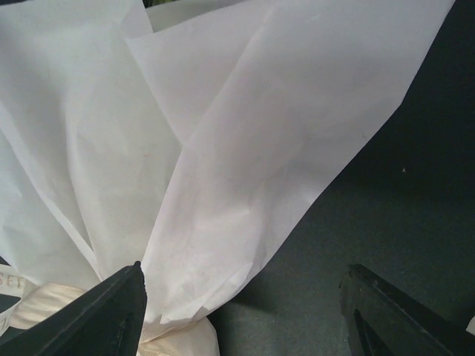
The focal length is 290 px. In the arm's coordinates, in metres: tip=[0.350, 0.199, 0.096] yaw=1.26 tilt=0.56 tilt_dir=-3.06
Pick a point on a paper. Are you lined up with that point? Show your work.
Paper: at (109, 148)
Going straight down, the gripper lands at: (274, 243)
Offset right in the image ≈ -0.086 m
Offset up in the image ≈ 0.055 m
Image right, in the arm's axes = (cos(yaw), sin(yaw)) = (cos(1.26), sin(1.26)) = (0.306, 0.952)
Image up, in the arm's axes = (-sin(yaw), cos(yaw)) = (-0.952, 0.306)
Move = offset right × image right + offset up × image up = -0.086 × (0.306, 0.952) + 0.055 × (-0.952, 0.306) = (-0.079, -0.065) m
New position = tip + move = (0.350, 0.199) + (-0.079, -0.065) = (0.271, 0.134) m
Distance to move = √((-0.079)² + (-0.065)²) = 0.102 m
Lined up (within 0.02 m)? 0.102 ≥ 0.02, so no
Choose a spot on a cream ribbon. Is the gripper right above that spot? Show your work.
Cream ribbon: at (40, 302)
Going straight down, the gripper lands at: (274, 243)
Offset right in the image ≈ -0.105 m
Offset up in the image ≈ -0.023 m
Image right, in the arm's axes = (cos(yaw), sin(yaw)) = (cos(1.26), sin(1.26)) = (0.306, 0.952)
Image up, in the arm's axes = (-sin(yaw), cos(yaw)) = (-0.952, 0.306)
Move = offset right × image right + offset up × image up = -0.105 × (0.306, 0.952) + (-0.023) × (-0.952, 0.306) = (-0.010, -0.107) m
New position = tip + move = (0.350, 0.199) + (-0.010, -0.107) = (0.340, 0.092) m
Distance to move = √((-0.010)² + (-0.107)²) = 0.107 m
Lined up (within 0.02 m)? 0.107 ≥ 0.02, so no
